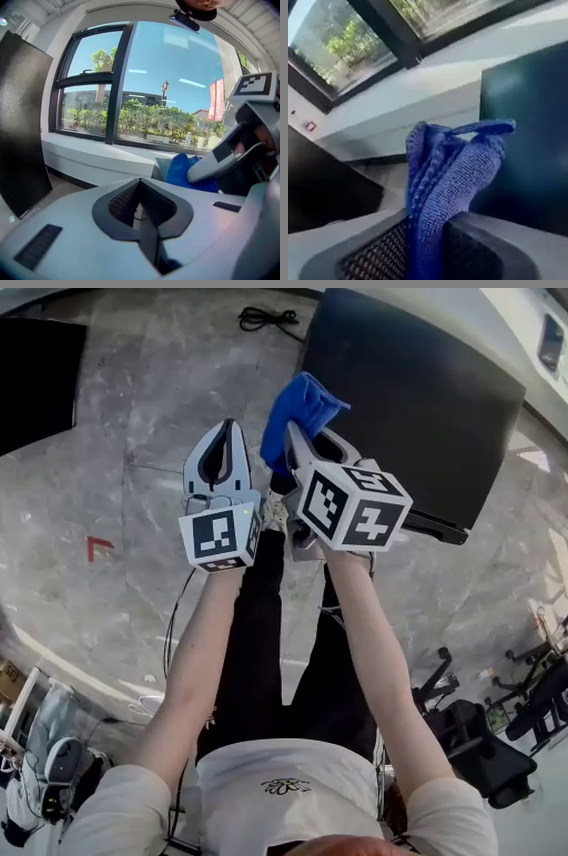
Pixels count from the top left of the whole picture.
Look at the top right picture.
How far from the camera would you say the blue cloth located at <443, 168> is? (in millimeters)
The camera is 103 mm from the blue cloth located at <443, 168>.

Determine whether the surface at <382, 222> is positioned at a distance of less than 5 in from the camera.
yep

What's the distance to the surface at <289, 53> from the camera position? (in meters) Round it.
Roughly 1.02 m from the viewpoint.

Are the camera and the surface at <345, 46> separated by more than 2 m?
nope

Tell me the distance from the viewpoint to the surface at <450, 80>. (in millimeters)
About 521 mm from the camera.

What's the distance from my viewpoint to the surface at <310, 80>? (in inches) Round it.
Estimated at 48 in.

